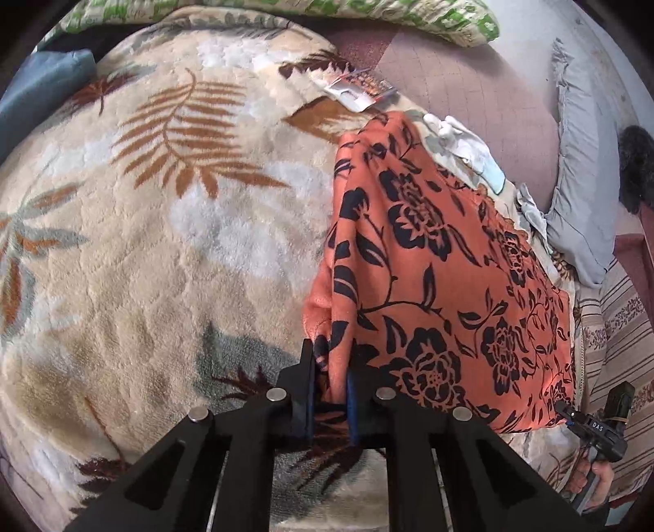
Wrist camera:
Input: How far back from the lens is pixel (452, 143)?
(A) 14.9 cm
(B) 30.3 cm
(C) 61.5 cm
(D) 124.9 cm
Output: B
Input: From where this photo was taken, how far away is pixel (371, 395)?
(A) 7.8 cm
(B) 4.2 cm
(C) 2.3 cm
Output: A
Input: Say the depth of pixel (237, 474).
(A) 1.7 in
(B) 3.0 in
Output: A
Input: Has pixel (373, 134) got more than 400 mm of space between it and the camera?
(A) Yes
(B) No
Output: B
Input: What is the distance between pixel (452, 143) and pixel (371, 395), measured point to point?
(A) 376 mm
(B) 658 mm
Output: A
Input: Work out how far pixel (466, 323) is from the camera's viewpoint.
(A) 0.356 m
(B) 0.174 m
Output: B
